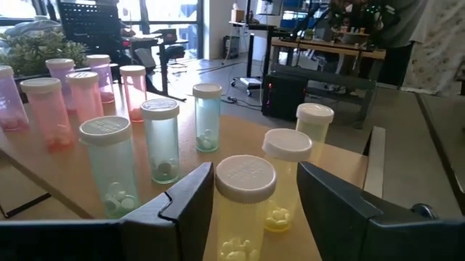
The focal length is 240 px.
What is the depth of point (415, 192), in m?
1.75
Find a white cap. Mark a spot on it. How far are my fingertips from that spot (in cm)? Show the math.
Where the fingertips would meet: pixel (259, 170), depth: about 10.9 cm
White cap: pixel (286, 142), depth: about 12.9 cm
Ahead = object depth - fingertip depth = 12.9 - 10.9 = 2.0 cm
Right of the fingertips: about 1.7 cm
Down from the fingertips: about -1.2 cm
Straight-line distance = sqrt(ahead^2 + right^2 + down^2) = sqrt(2.0^2 + 1.7^2 + (-1.2)^2) = 2.9 cm
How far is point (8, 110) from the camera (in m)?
0.23
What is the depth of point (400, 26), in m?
2.67
